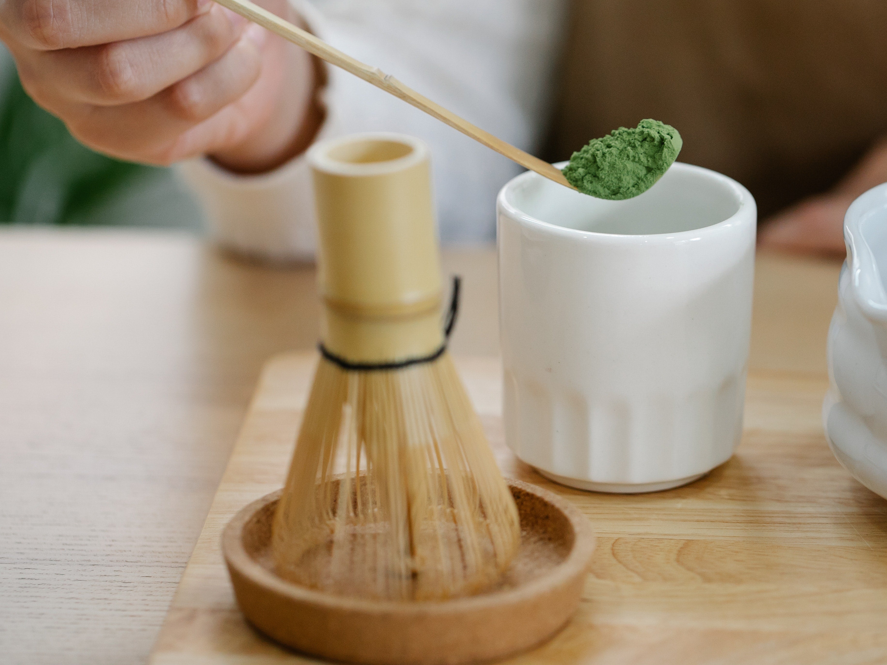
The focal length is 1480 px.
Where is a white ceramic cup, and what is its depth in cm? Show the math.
Location: (625, 329)
Opposite edges: (613, 491), (671, 166)
Size in the image = √((671 − 613)² + (491 − 166)²) = 330 px
True size ≈ 8.7 cm
Distance from the camera = focal length × true size ÷ size in the image = 1480 × 8.7 ÷ 330 = 39.0 cm
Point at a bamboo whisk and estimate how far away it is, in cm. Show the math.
Location: (387, 401)
Opposite edges: (368, 134), (401, 599)
Size in the image = √((401 − 368)² + (599 − 134)²) = 466 px
True size ≈ 10.8 cm
Distance from the camera = focal length × true size ÷ size in the image = 1480 × 10.8 ÷ 466 = 34.3 cm
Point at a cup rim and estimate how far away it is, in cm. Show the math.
Location: (588, 235)
Opposite edges: (498, 211), (755, 206)
Size in the image = √((755 − 498)² + (211 − 206)²) = 257 px
True size ≈ 6.8 cm
Distance from the camera = focal length × true size ÷ size in the image = 1480 × 6.8 ÷ 257 = 39.2 cm
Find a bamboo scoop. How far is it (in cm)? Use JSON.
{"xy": [330, 53], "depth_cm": 35.3}
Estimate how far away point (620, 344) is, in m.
0.384
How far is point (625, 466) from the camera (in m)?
0.398
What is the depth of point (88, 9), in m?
0.409
